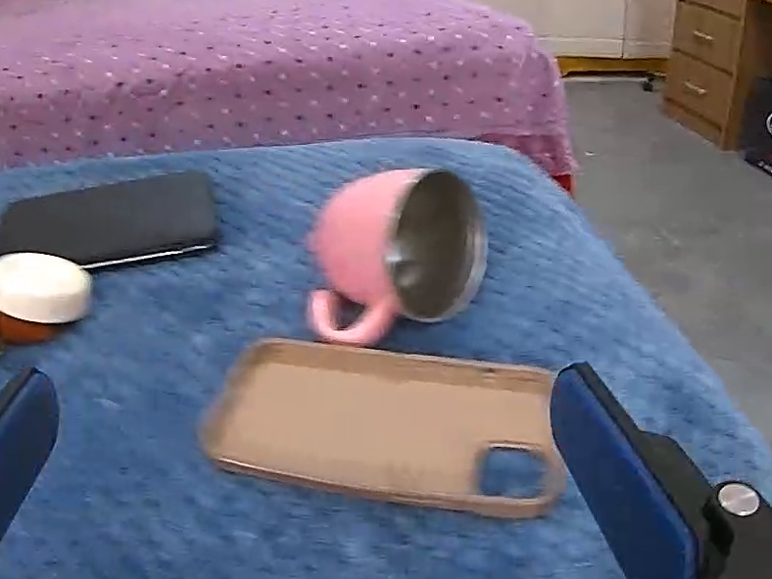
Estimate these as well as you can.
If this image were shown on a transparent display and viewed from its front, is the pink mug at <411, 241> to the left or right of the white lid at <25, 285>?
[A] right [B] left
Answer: [A] right
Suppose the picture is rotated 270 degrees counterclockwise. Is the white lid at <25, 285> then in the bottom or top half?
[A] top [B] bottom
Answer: [A] top
